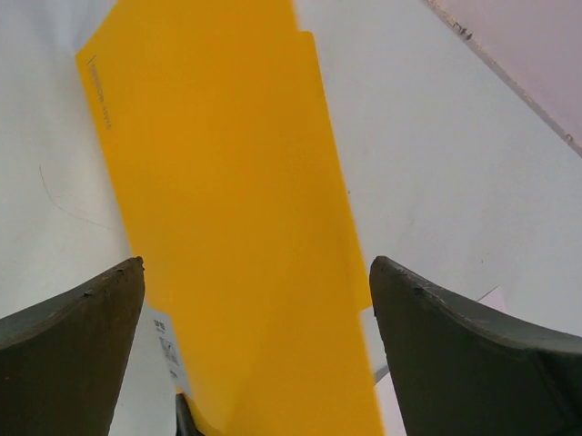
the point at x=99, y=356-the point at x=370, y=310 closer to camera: The point at x=99, y=356.
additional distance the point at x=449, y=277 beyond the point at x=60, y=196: 21.0 centimeters.
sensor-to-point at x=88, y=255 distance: 34.5 centimeters.
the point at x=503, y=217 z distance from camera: 56.7 centimeters.
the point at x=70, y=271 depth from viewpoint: 34.0 centimeters.
